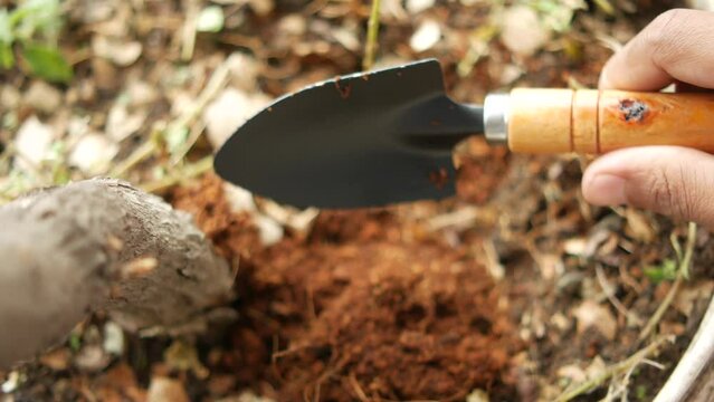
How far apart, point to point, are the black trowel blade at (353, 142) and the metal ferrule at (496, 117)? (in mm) 52 millimetres
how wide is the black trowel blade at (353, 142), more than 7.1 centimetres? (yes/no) No
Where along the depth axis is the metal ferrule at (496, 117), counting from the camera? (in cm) 37.0 centimetres
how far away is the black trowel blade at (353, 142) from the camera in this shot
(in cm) 38.8 centimetres
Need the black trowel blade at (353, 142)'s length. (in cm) 9.4 centimetres
